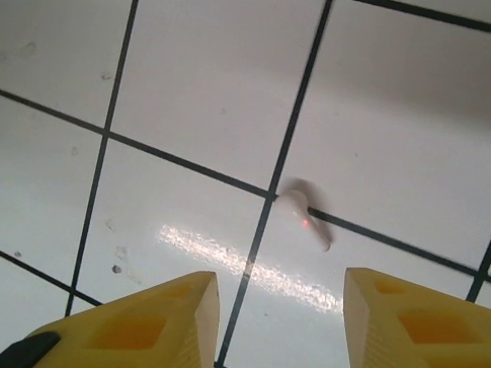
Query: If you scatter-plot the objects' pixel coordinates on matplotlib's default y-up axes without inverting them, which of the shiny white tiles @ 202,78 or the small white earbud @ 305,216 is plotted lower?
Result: the shiny white tiles
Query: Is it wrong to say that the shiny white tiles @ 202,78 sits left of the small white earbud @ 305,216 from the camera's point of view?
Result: no
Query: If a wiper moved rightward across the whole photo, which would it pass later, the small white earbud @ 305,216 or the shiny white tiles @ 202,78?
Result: the small white earbud
